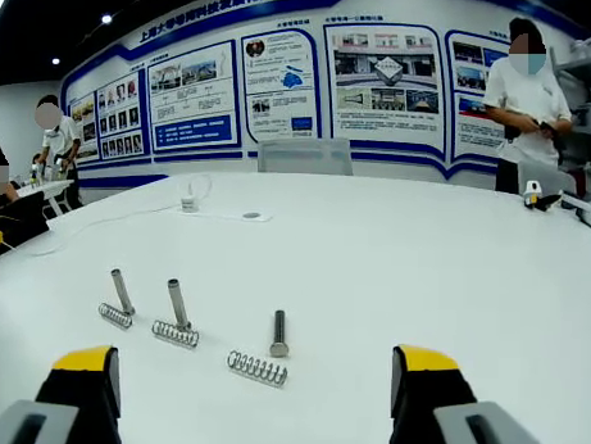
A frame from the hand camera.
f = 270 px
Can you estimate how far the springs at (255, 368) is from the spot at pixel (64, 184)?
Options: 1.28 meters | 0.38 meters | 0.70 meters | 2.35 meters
2.35 meters
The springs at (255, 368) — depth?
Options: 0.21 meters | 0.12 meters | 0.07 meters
0.21 meters
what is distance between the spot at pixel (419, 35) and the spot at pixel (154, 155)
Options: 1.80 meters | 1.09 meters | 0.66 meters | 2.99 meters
2.99 meters
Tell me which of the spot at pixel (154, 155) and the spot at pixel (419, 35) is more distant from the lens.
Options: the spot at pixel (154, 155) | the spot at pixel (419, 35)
the spot at pixel (154, 155)
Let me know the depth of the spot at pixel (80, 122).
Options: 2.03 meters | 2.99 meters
2.99 meters
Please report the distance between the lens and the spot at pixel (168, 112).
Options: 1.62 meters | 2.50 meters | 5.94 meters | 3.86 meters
2.50 meters
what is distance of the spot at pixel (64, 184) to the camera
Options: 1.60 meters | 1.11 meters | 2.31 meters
1.60 meters
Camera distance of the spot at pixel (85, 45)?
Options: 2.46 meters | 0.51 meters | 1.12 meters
2.46 meters
